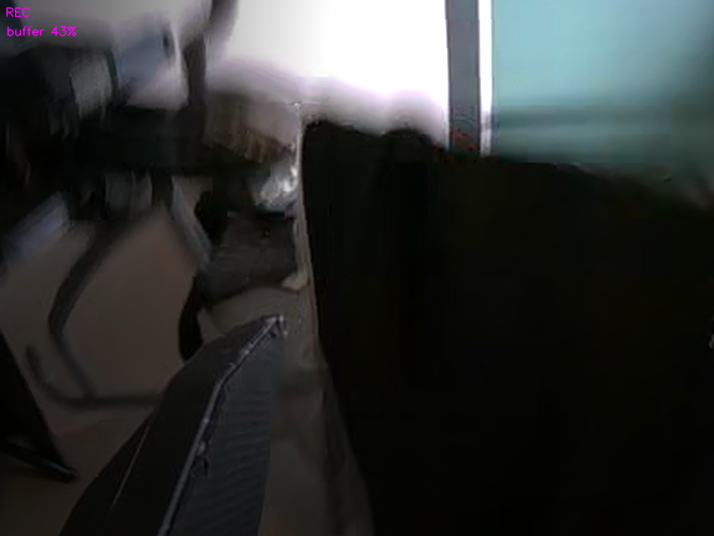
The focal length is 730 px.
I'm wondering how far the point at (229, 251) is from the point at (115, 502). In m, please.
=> The distance is about 0.868 m.
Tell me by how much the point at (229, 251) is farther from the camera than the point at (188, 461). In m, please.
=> 0.854 m behind.
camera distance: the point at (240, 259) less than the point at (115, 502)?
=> No.
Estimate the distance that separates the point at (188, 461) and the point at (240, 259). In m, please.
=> Estimated: 0.860 m.
